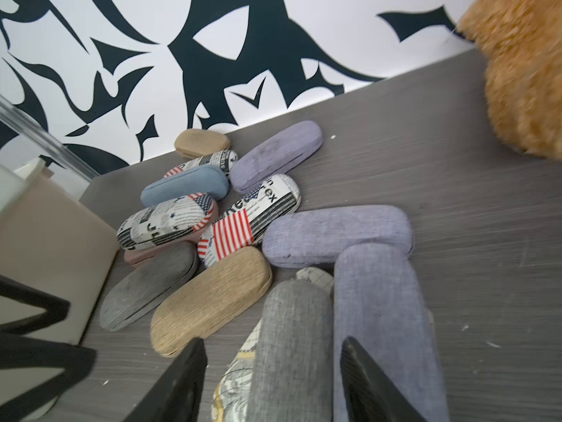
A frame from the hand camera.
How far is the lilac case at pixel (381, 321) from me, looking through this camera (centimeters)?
15.8 centimeters
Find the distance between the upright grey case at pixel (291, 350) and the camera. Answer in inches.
6.6 inches
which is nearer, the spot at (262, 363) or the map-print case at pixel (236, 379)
The spot at (262, 363)
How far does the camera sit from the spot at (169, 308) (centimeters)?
27.2 centimeters
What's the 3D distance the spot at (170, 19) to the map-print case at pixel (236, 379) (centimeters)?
52.4 centimeters
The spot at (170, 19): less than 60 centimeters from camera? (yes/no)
Yes
